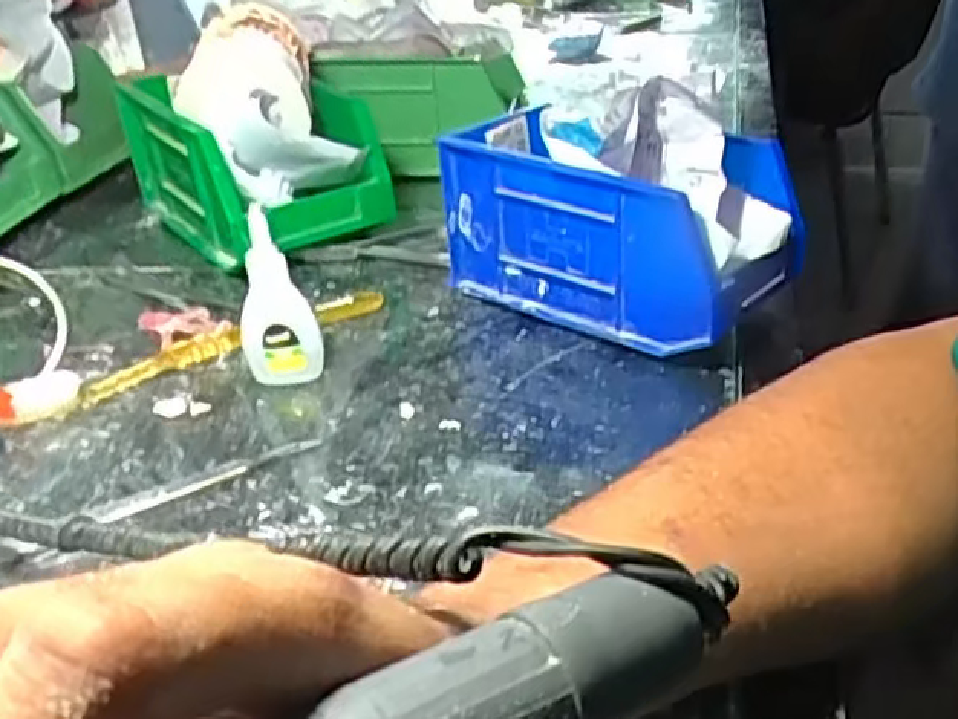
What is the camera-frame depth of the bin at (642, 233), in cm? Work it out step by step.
Opposite edges: (443, 207), (802, 258)
Actual span across the line of sight ≈ 19.3 cm
Span in the image = √((802 - 443)² + (258 - 207)²) = 363 px
Focal length ≈ 970 px
Depth = focal length × actual span / span in the image = 970 × 19.3 / 363 = 51.6 cm
